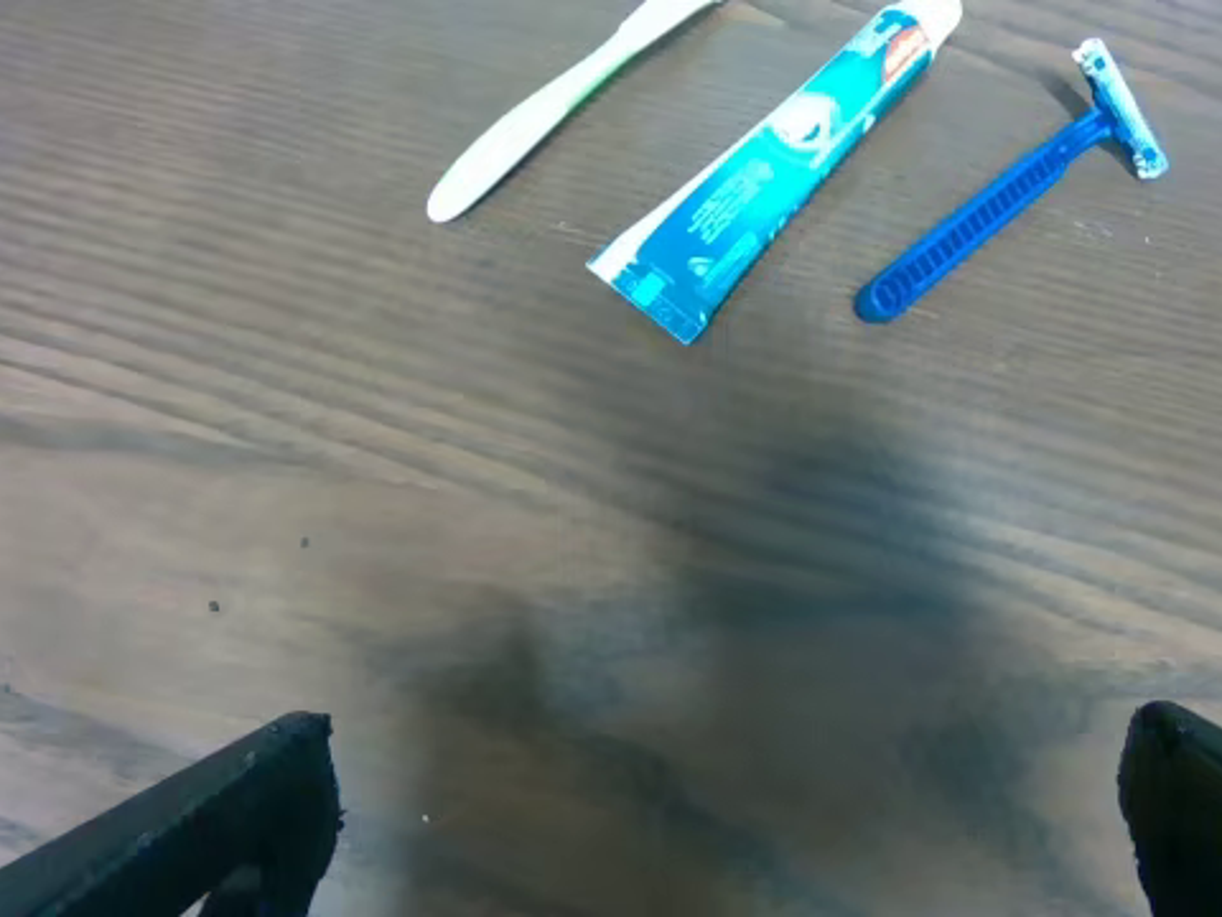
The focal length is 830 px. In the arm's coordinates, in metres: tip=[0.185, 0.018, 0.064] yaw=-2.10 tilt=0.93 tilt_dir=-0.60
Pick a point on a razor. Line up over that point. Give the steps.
Razor: at (989, 217)
Spot straight below the gripper: (673, 803)
Gap right in the picture ≈ 0.080 m
Gap up in the picture ≈ 0.146 m
Picture right, in the arm's axes = (cos(yaw), sin(yaw)) = (cos(-2.10), sin(-2.10)) = (-0.505, -0.863)
Picture up, in the arm's axes = (-sin(yaw), cos(yaw)) = (0.863, -0.505)
Move = gap right * picture right + gap up * picture up = 0.080 * (-0.505, -0.863) + 0.146 * (0.863, -0.505) = (0.086, -0.143) m
Target = tip + move = (0.185, 0.018) + (0.086, -0.143) = (0.271, -0.125) m
Length of the move = sqrt(0.086^2 + (-0.143)^2) = 0.167 m
Lined up to begin with (within 0.02 m)? 0.167 >= 0.02, so no
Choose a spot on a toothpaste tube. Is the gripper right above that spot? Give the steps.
Toothpaste tube: at (772, 169)
Spot straight below the gripper: (673, 803)
Gap right in the picture ≈ 0.021 m
Gap up in the picture ≈ 0.152 m
Picture right, in the arm's axes = (cos(yaw), sin(yaw)) = (cos(-2.10), sin(-2.10)) = (-0.505, -0.863)
Picture up, in the arm's axes = (-sin(yaw), cos(yaw)) = (0.863, -0.505)
Move = gap right * picture right + gap up * picture up = 0.021 * (-0.505, -0.863) + 0.152 * (0.863, -0.505) = (0.121, -0.095) m
Target = tip + move = (0.185, 0.018) + (0.121, -0.095) = (0.306, -0.077) m
Length of the move = sqrt(0.121^2 + (-0.095)^2) = 0.154 m
Lined up (within 0.02 m)? 0.154 >= 0.02, so no
